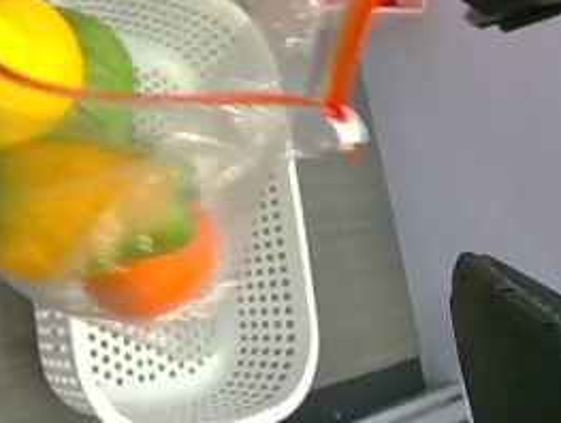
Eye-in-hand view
How far does the surface at <553, 142> lie from the point of view of this shot, in meters? about 0.901 m
Does the camera see the surface at <39, 319> from a shorter distance than the surface at <308, 319>? yes
How far is the surface at <440, 154> from the surface at <372, 413>, in meters? about 0.305 m
From this vantage point, how far off is the surface at <329, 383>, in meters? about 0.832 m
How far is the surface at <440, 154> from me, looking through this camera, in meters? about 0.985 m
I'd like the distance from the camera to the surface at <372, 413>. Use meters. about 0.890 m
I need to know if the surface at <495, 159> is closer than 1.5 m to the camera. yes
